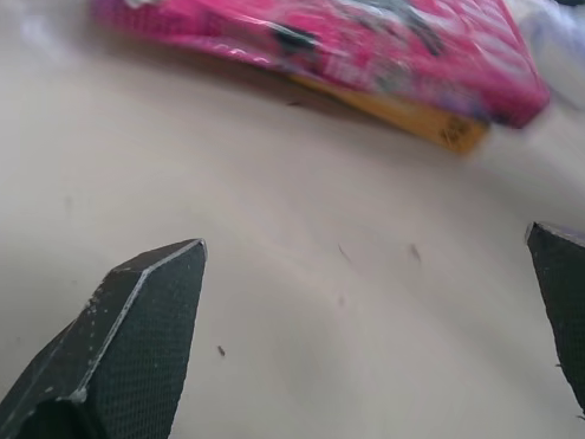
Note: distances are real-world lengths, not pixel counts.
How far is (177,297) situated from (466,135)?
9.15 inches

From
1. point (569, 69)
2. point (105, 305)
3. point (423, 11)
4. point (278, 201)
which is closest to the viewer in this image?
point (105, 305)

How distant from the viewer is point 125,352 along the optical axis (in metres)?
0.066

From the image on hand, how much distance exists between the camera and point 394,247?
20.6 centimetres

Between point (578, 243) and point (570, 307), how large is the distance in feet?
0.039

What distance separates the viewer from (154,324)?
0.075 m

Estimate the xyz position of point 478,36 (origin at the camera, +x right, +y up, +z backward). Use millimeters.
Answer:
(108, 107, -267)

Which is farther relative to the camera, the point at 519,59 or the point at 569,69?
the point at 569,69

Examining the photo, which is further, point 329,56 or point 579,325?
point 329,56

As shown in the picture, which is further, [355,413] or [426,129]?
[426,129]

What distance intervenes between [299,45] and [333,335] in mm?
129

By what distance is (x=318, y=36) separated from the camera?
0.697ft

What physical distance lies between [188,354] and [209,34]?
15.6 centimetres

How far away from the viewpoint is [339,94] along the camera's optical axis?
0.266 metres

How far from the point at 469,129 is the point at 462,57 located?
43 millimetres

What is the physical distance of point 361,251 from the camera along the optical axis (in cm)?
19.7

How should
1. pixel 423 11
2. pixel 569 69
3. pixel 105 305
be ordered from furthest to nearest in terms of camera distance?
pixel 569 69 > pixel 423 11 > pixel 105 305

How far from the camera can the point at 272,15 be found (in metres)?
0.205

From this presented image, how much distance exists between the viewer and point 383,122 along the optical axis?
27.5 centimetres

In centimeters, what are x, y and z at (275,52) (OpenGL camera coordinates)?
(-0.7, 7.6, -21.4)

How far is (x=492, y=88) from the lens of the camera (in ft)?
0.795

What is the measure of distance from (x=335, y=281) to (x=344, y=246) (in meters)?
0.020

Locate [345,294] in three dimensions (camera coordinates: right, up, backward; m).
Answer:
(0.020, -0.029, -0.179)
